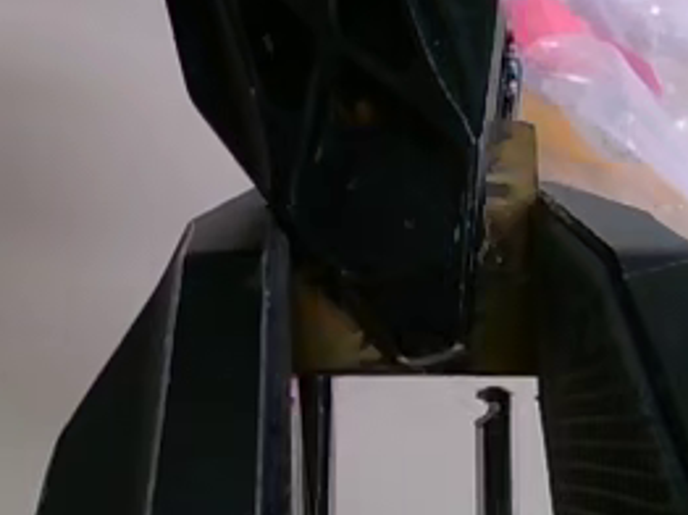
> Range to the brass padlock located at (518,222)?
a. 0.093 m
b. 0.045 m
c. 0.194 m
a
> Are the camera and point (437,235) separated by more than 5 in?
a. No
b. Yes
a
